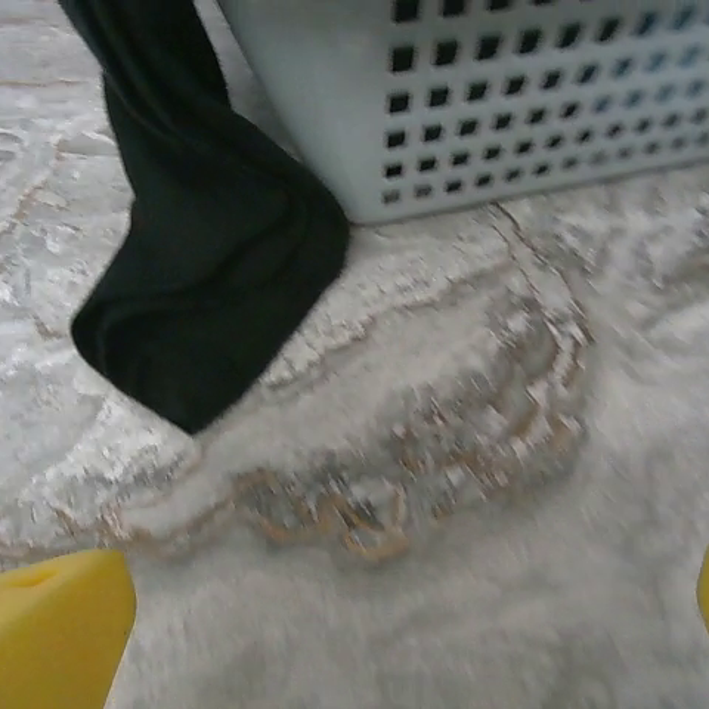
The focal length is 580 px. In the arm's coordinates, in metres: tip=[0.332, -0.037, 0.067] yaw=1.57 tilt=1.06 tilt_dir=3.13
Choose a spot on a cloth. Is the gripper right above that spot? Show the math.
Cloth: at (235, 244)
Spot straight below the gripper: (415, 631)
Gap right in the image ≈ -0.053 m
Gap up in the image ≈ 0.107 m
Image right, in the arm's axes = (cos(yaw), sin(yaw)) = (cos(1.57), sin(1.57)) = (0.001, 1.000)
Image up, in the arm's axes = (-sin(yaw), cos(yaw)) = (-1.000, 0.001)
Move = gap right × image right + gap up × image up = -0.053 × (0.001, 1.000) + 0.107 × (-1.000, 0.001) = (-0.107, -0.053) m
New position = tip + move = (0.332, -0.037) + (-0.107, -0.053) = (0.225, -0.090) m
Distance to move = √((-0.107)² + (-0.053)²) = 0.119 m
Lined up (within 0.02 m)? 0.119 ≥ 0.02, so no
